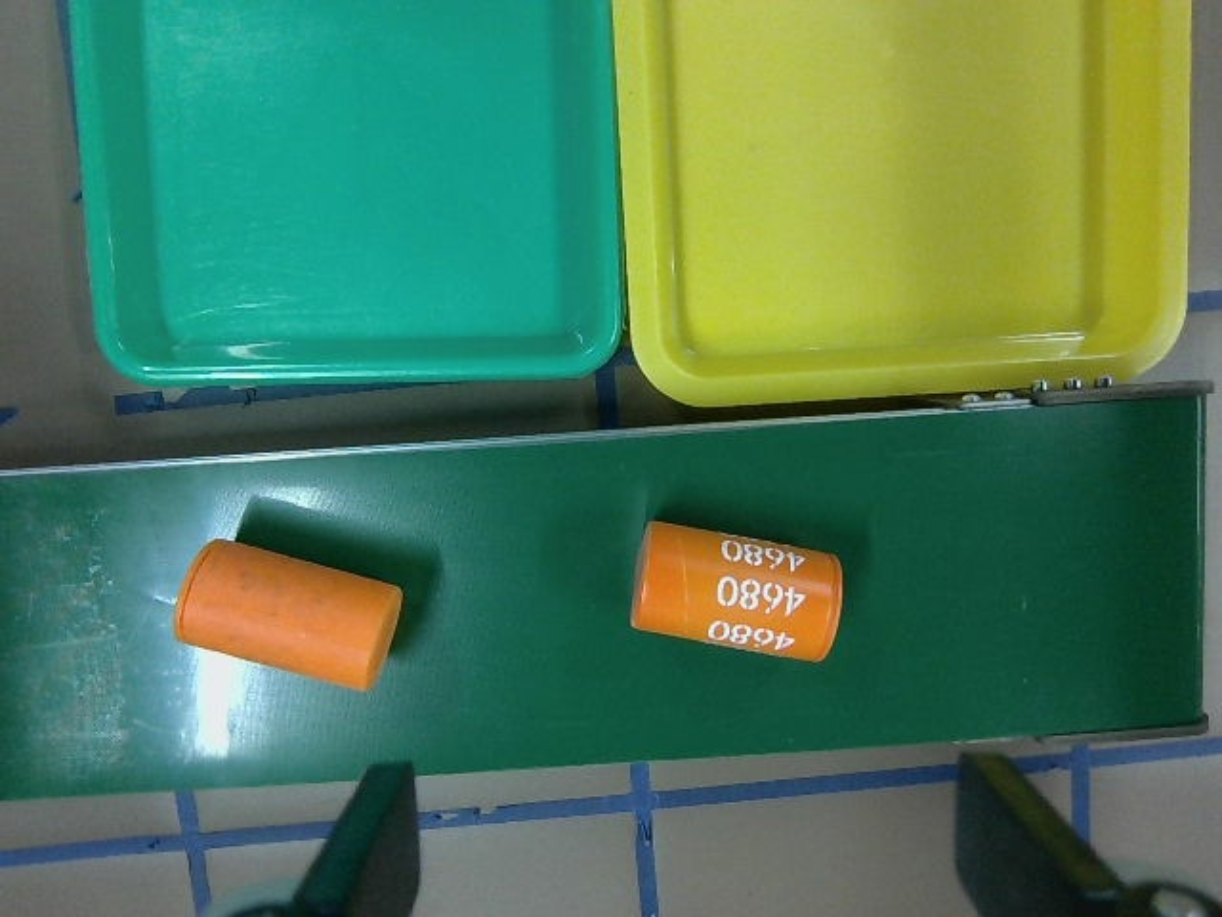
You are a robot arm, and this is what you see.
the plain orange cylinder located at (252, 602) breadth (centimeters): 4.6
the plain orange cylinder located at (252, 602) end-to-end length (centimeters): 8.9
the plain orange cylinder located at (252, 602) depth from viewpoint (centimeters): 37.3
